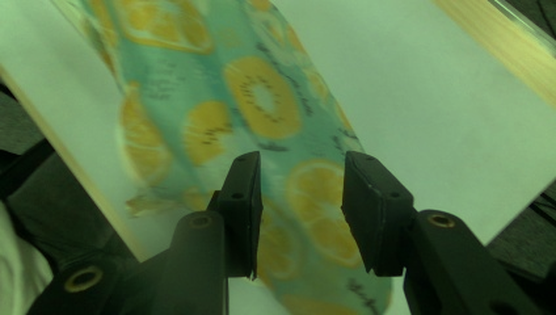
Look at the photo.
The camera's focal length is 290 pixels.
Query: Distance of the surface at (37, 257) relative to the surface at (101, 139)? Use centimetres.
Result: 24.3cm
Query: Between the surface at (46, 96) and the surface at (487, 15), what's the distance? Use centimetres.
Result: 62.2cm
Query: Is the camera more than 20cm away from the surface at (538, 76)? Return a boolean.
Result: True
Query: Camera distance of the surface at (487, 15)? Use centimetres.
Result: 38.3cm
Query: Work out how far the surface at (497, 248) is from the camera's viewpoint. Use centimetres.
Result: 96.9cm
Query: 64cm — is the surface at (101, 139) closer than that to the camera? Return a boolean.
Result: True
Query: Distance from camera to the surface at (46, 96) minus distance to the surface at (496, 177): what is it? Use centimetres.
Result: 5.4cm
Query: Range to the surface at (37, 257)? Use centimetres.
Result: 45.3cm
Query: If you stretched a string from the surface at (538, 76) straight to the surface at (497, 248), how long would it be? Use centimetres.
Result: 84.8cm
